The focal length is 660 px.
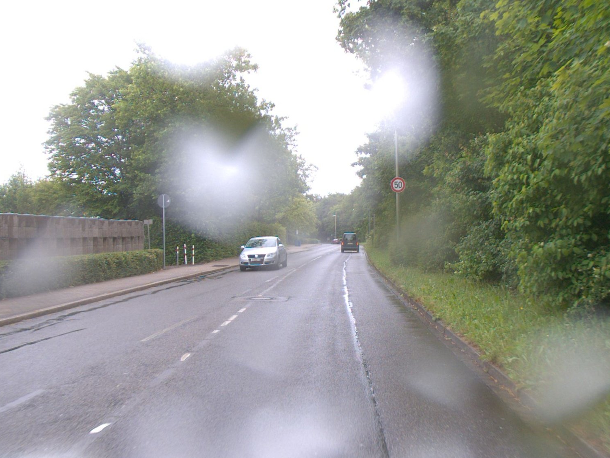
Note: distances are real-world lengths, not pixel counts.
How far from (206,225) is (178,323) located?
2613 centimetres

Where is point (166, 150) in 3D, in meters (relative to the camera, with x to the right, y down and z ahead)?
(-7.47, -4.06, 36.06)

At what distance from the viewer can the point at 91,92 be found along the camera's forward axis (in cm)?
4076

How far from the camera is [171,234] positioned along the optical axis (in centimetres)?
3755

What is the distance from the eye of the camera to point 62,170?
136ft

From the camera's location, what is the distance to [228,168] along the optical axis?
38.3 metres

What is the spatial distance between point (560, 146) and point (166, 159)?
30.3m

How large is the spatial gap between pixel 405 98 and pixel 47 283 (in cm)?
1072

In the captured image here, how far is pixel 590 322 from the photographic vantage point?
7858mm

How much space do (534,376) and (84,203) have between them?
35.7 metres

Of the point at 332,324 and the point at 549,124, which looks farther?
the point at 332,324

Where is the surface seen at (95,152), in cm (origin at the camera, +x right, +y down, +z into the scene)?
(-1245, -434, 3976)

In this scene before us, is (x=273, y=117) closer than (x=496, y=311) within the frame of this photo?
No

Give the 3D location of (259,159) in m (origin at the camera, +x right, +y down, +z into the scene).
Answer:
(-3.18, -4.71, 46.89)

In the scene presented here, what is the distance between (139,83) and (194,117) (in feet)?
11.1

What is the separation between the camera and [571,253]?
25.9ft

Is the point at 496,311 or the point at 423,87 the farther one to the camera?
the point at 423,87

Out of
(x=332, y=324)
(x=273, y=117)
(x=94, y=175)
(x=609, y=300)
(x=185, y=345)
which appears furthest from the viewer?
(x=273, y=117)

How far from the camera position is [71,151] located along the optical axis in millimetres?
39310

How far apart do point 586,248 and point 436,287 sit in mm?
6476

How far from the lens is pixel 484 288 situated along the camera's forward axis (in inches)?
500

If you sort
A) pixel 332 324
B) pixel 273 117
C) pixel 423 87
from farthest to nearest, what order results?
pixel 273 117 > pixel 423 87 > pixel 332 324

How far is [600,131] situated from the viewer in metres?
6.65
